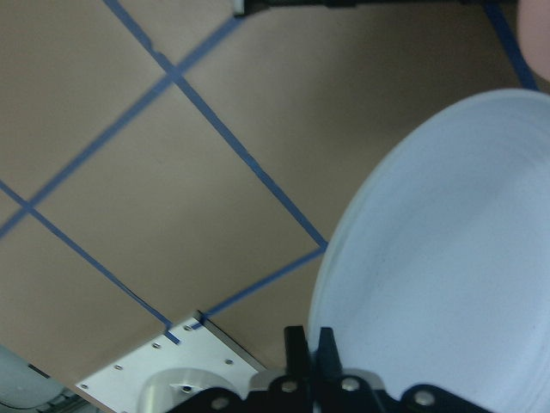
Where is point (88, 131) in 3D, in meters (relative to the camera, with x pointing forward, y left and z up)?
(0.395, 0.188, 0.076)

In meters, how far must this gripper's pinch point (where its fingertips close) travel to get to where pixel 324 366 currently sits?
0.035

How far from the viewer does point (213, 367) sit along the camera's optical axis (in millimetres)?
545

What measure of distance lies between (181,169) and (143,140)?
0.152 ft

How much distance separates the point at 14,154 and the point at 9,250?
138mm

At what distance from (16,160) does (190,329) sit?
27.9 centimetres

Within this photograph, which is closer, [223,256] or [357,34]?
[357,34]

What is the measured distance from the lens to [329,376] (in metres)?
0.120

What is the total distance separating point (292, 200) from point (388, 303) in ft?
0.807

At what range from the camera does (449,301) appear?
0.638 ft

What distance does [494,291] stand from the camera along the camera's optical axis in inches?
8.01

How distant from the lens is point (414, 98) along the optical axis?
1.162 feet

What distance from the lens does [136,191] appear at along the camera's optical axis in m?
0.427

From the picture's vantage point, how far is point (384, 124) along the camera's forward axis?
36.8cm

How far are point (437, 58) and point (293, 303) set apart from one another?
314mm

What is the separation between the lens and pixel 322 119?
37.1 cm

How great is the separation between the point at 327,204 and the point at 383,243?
0.815ft

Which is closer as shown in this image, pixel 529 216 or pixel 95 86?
pixel 529 216

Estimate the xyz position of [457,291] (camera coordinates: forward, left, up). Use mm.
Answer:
(194, -88, -41)

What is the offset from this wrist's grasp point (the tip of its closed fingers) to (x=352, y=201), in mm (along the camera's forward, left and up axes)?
(-9, -16, 60)

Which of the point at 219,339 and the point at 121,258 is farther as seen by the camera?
the point at 219,339

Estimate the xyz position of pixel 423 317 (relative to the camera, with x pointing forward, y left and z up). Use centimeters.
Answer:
(19.1, -7.0, -5.3)

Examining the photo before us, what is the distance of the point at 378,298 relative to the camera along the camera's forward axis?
177 mm

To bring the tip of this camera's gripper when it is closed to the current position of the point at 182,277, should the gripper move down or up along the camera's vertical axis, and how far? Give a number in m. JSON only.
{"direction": "down", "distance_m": 0.027}

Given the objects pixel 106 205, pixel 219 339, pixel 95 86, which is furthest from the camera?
pixel 219 339

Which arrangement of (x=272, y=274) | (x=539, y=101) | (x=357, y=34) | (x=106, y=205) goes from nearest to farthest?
(x=539, y=101)
(x=357, y=34)
(x=106, y=205)
(x=272, y=274)

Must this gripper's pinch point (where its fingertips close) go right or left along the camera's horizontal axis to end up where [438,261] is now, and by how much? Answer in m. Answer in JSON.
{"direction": "right", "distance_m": 0.062}
